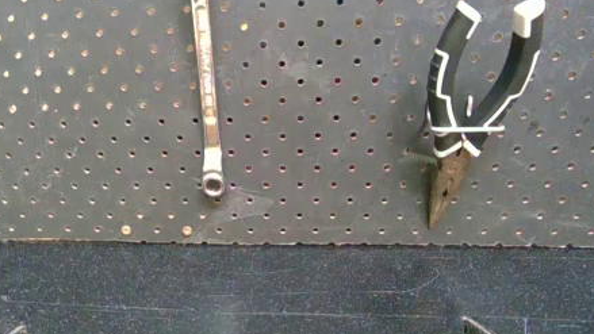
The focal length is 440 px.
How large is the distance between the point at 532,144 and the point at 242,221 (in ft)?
0.725

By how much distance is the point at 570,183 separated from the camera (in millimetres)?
353

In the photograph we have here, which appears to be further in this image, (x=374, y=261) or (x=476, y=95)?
(x=374, y=261)

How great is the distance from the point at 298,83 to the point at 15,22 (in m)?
0.210

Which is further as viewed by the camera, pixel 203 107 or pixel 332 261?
pixel 332 261

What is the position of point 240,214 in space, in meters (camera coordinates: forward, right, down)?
(0.353, -0.047, 0.039)

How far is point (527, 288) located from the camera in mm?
330

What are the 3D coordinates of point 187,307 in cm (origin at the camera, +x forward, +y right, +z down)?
(29.9, -7.7, 10.0)

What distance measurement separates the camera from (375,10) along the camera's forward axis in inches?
12.08

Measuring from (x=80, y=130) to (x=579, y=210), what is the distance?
38.6 cm

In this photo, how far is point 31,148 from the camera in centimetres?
32.6

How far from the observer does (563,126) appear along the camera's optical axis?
339 millimetres

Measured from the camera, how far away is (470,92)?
1.076ft

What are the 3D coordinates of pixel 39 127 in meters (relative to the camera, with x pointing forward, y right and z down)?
(0.321, -0.202, -0.031)

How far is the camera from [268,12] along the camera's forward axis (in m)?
0.304

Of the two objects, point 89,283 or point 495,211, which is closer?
point 89,283

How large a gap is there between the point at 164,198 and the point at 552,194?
0.297 meters

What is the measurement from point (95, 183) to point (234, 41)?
16.0 centimetres

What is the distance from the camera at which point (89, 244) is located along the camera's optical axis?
13.98 inches

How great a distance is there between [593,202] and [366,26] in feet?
0.712

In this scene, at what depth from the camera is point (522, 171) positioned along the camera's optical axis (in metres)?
0.349
